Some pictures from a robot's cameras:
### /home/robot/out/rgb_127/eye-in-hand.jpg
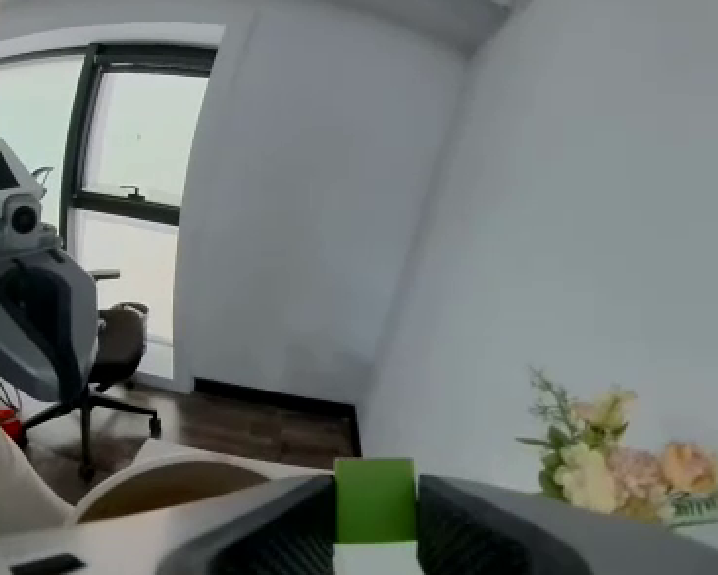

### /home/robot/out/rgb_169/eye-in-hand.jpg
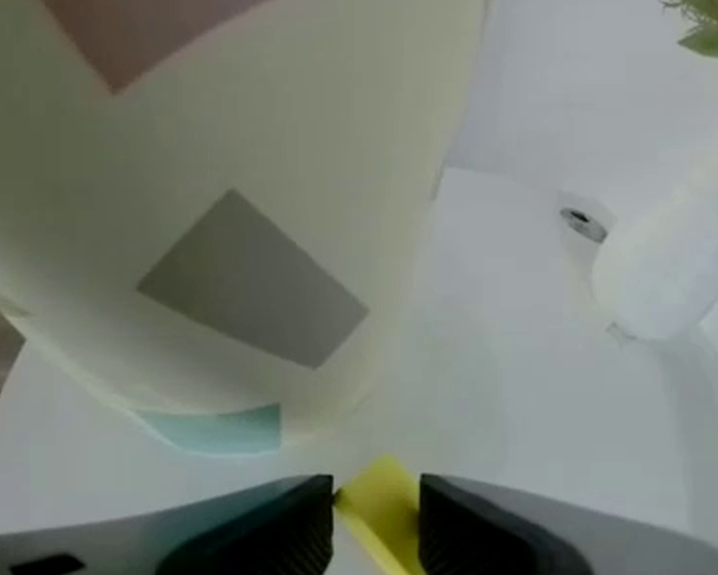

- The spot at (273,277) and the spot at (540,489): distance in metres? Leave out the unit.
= 0.154
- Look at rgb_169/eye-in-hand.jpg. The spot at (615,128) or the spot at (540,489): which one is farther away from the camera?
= spot at (615,128)
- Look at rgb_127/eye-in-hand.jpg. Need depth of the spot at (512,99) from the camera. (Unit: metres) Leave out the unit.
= 0.718
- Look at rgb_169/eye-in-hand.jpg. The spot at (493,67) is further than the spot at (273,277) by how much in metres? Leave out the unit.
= 0.639
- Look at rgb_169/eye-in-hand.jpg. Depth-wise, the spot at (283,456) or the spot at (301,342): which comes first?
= spot at (301,342)
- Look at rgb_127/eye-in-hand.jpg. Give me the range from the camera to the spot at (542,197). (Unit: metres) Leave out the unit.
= 0.530
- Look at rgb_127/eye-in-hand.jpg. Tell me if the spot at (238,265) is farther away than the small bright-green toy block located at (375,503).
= yes
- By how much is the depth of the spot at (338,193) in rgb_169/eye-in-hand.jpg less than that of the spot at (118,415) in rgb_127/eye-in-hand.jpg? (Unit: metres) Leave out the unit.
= 1.101
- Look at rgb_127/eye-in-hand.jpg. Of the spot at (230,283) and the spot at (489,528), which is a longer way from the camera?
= spot at (230,283)
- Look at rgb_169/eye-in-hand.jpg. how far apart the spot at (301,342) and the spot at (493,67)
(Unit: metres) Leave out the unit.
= 0.959
